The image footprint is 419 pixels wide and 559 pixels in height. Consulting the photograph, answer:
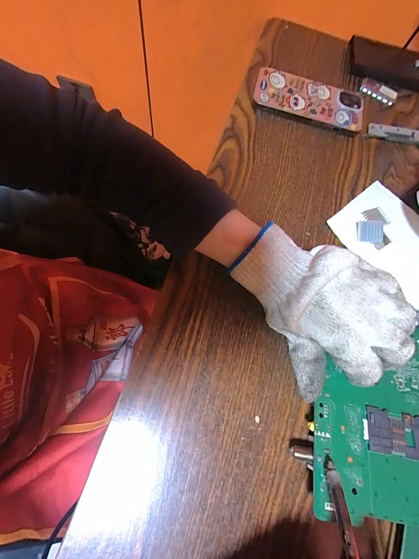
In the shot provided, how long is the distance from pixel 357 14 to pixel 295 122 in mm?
270

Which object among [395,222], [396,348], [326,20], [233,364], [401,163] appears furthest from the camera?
[326,20]

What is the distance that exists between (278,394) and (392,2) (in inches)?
23.44

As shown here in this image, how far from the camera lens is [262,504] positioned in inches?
7.35

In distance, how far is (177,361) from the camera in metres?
0.212

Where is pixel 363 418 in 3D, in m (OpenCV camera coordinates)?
(0.121, 0.110, 0.197)

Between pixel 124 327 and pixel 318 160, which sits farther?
pixel 124 327

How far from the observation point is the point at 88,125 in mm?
216

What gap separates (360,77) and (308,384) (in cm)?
39.6

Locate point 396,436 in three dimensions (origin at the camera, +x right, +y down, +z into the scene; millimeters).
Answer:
(145, 122, 193)

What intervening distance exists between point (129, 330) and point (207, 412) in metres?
0.218

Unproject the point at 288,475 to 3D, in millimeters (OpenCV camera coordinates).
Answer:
(62, 153, 194)

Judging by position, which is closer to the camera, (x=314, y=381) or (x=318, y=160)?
(x=314, y=381)

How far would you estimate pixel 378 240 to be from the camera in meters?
0.259

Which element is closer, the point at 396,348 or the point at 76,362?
the point at 396,348

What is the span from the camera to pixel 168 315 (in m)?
0.222

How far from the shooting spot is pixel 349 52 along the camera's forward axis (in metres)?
0.334

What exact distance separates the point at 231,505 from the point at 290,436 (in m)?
0.066

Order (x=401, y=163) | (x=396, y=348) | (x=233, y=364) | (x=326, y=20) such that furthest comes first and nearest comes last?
(x=326, y=20), (x=401, y=163), (x=233, y=364), (x=396, y=348)

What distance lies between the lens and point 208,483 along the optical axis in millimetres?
187

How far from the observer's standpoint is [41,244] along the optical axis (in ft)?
1.570

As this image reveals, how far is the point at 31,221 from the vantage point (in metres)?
0.444

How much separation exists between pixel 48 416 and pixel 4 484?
69 mm
